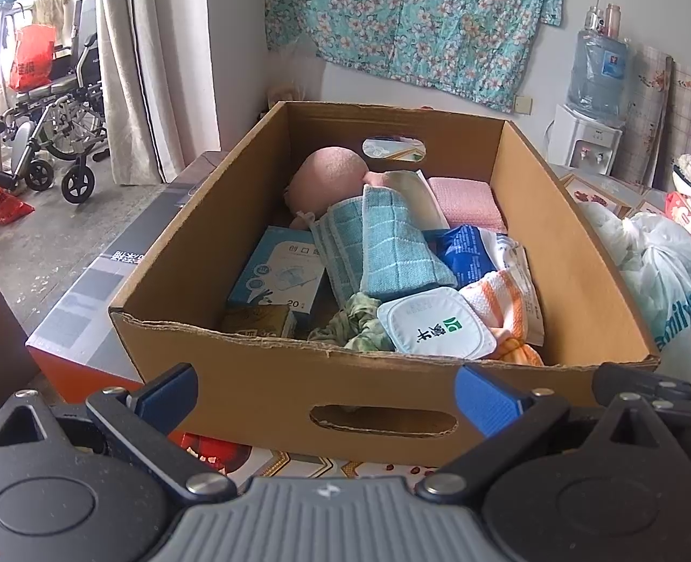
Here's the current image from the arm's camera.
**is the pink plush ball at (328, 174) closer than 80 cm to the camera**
Yes.

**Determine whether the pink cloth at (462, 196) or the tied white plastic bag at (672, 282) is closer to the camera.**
Closer: the tied white plastic bag

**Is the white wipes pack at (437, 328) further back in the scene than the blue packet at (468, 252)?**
No.

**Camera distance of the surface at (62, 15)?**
I'd estimate 172.3 cm.

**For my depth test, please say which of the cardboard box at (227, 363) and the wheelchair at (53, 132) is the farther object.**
I'd go with the wheelchair.

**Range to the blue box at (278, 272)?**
That's 35.2 cm.

